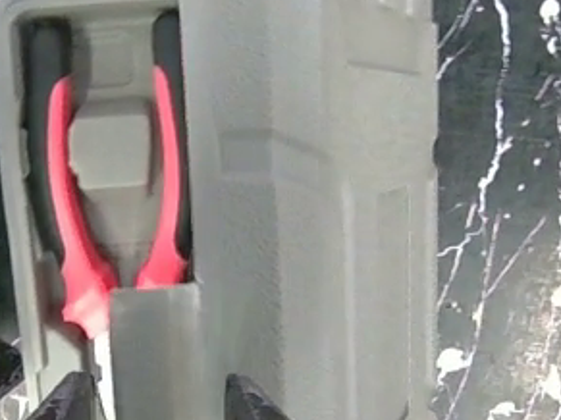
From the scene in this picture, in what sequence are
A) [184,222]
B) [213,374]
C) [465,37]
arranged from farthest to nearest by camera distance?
[465,37] → [184,222] → [213,374]

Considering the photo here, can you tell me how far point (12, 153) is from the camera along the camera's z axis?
25.2 cm

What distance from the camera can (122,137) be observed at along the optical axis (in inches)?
9.95

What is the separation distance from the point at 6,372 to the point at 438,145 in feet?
0.58

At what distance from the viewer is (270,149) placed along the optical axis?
15.3 centimetres

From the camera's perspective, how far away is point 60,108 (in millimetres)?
250

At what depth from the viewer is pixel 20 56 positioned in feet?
0.83

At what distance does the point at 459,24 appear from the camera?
0.29 m

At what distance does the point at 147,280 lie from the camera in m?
0.25

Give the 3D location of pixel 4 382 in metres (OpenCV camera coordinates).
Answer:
(-0.095, 0.059, 0.247)

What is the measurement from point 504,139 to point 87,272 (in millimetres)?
158

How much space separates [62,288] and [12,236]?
0.03 meters

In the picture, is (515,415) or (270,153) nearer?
(270,153)

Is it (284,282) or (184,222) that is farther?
(184,222)

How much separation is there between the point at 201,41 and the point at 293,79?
2.0 centimetres

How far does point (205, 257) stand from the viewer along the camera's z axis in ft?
0.50

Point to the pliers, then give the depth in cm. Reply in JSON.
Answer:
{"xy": [66, 197], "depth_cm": 25.1}

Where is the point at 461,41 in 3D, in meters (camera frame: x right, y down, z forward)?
(0.063, -0.059, 0.288)
